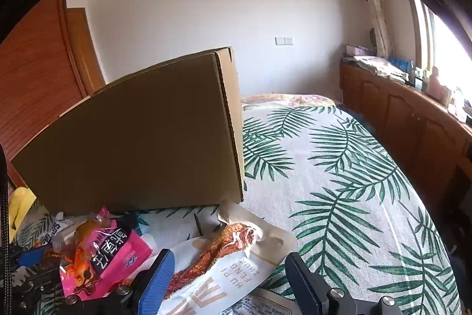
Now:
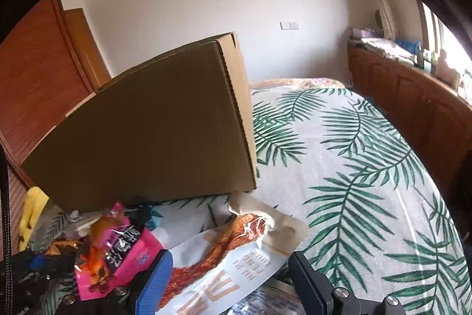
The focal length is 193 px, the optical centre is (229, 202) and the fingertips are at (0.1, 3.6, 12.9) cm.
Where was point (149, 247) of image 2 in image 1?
[137, 249]
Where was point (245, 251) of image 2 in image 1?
[233, 259]
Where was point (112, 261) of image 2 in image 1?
[98, 263]
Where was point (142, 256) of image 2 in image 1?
[129, 258]
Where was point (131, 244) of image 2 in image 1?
[118, 246]
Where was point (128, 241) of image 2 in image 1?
[115, 243]
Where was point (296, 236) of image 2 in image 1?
[284, 247]
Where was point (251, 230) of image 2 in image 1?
[240, 239]
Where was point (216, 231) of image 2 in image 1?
[205, 238]
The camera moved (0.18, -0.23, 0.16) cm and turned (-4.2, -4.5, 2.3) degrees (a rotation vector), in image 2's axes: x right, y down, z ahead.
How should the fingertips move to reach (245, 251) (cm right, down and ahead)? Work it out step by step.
Same point in image 1: (233, 259)
Lens distortion: small
Without the rotation = (233, 259) rotated by (4.2, 4.5, -2.3) degrees = (250, 244)
Parallax in y = 244 - 251 = -7 px, too small to triangulate
Depth by eye ≈ 11.3 cm
Right of the camera = (x - centre x) · depth / focal length = (245 - 229) · 11.3 / 193 = 0.9 cm
Down from the camera = (y - centre y) · depth / focal length = (251 - 202) · 11.3 / 193 = 2.9 cm
Offset = (right, down, depth) - fingertips = (0.9, 2.9, 11.3) - (0.1, 3.6, 12.9) = (0.8, -0.7, -1.6) cm
Is that point where the fingertips would close? maybe
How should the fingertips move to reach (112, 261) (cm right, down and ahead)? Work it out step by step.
Same point in image 1: (98, 263)
Lens distortion: too large to triangulate
Depth by eye ≈ 11.9 cm
Right of the camera ≈ -8.8 cm
Down from the camera ≈ 4.4 cm
Offset = (right, down, depth) - fingertips = (-8.8, 4.4, 11.9) - (0.1, 3.6, 12.9) = (-8.9, 0.8, -1.0) cm
Is that point where the fingertips would close? no
